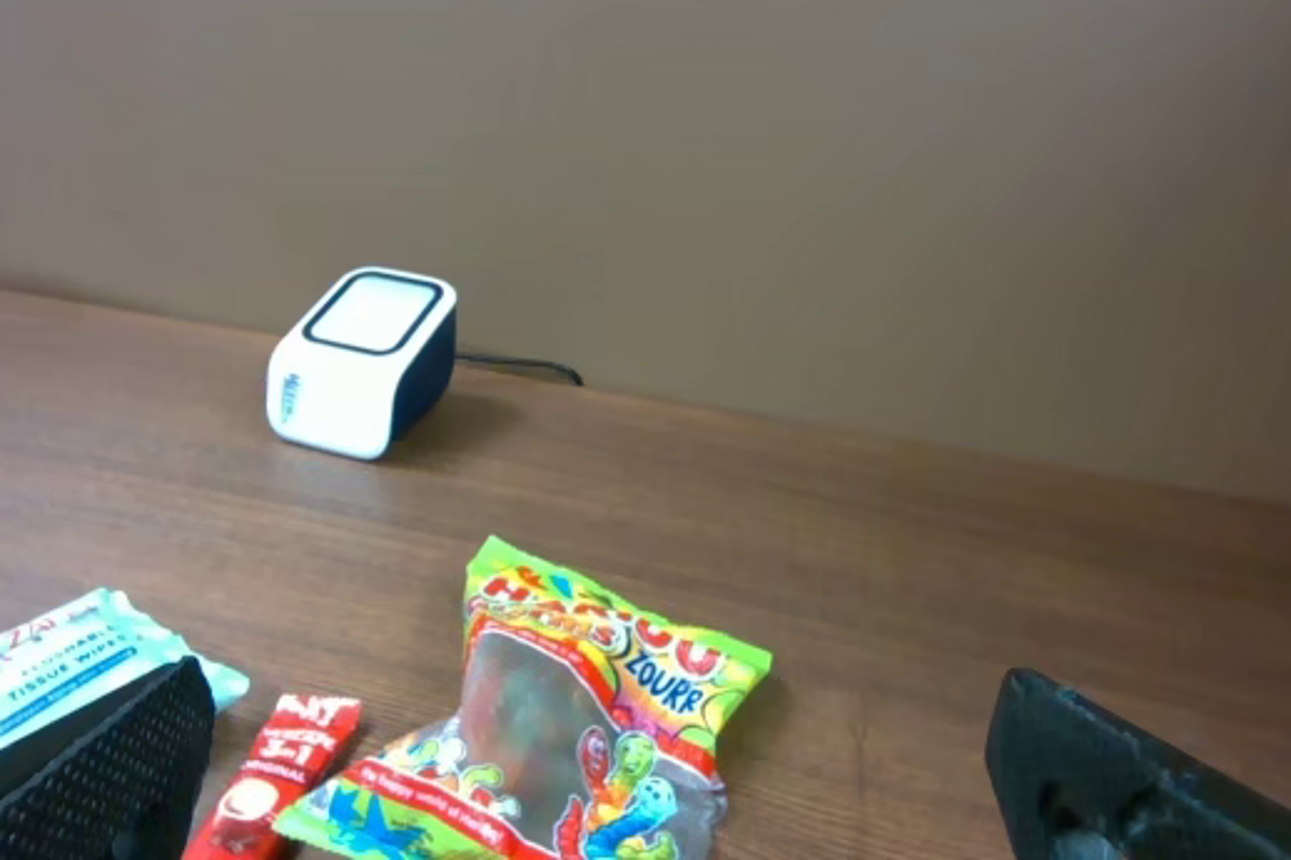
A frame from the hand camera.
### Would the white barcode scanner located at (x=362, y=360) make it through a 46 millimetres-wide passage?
no

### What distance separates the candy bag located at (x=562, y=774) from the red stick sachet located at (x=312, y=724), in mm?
102 millimetres

